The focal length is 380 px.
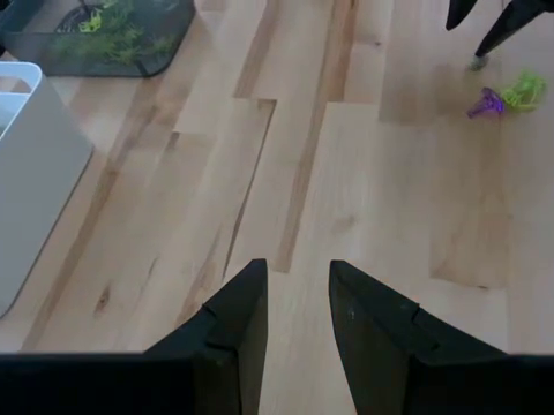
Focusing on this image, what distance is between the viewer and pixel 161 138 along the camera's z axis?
330mm

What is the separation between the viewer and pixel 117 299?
26.2 cm

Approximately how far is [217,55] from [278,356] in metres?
0.29

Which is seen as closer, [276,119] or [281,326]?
[281,326]

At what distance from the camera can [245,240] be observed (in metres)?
0.27

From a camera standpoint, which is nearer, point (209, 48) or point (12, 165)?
point (12, 165)

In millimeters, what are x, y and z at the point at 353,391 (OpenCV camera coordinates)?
(18, 42, 86)

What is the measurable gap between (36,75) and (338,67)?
9.77 inches

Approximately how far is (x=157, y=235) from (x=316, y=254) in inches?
4.79

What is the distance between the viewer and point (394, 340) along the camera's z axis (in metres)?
0.07

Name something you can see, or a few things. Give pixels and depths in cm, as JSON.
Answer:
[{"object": "spiders", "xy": [524, 89], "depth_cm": 28.5}, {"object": "hat", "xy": [487, 104], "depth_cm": 29.0}]

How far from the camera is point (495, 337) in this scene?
0.700 ft

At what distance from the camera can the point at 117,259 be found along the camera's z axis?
277 millimetres

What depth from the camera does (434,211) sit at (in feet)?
0.84

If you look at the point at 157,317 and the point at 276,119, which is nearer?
the point at 157,317

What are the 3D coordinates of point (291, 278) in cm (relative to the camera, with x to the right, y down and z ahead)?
(0.9, 4.7, 24.9)

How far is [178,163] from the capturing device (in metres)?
0.31

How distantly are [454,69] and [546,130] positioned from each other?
0.284 feet
